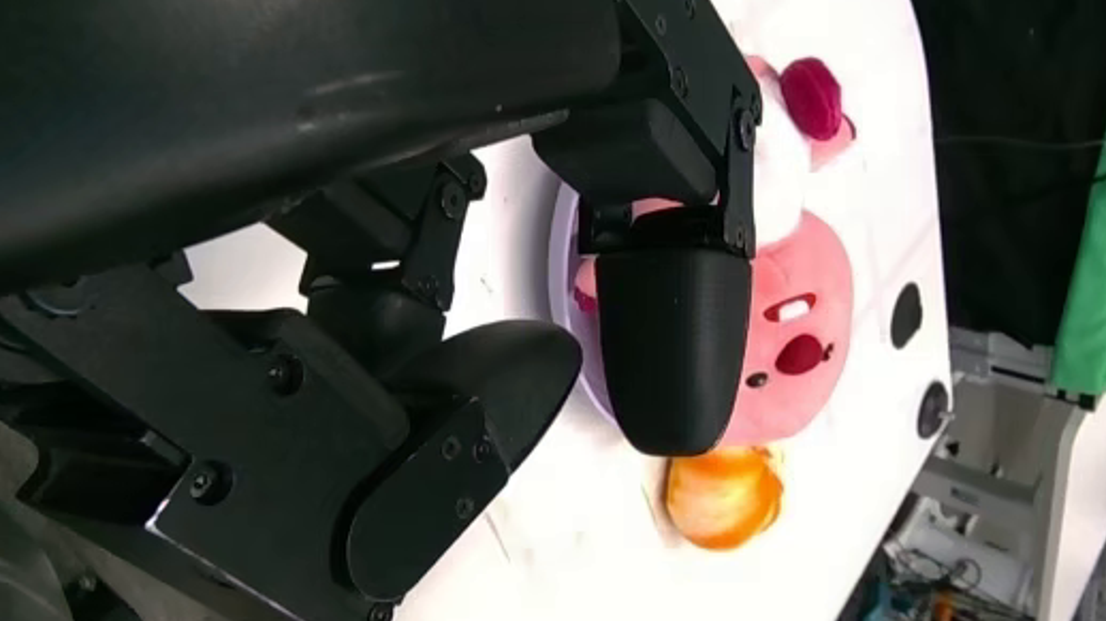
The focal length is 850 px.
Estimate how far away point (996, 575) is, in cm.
281.4
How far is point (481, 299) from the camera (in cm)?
35.8
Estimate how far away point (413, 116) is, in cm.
6.8
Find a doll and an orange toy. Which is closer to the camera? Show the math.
Doll: pixel (795, 312), depth ~ 35.7 cm
Orange toy: pixel (720, 496), depth ~ 47.8 cm
Comparison: 35.7 < 47.8
Closer: doll
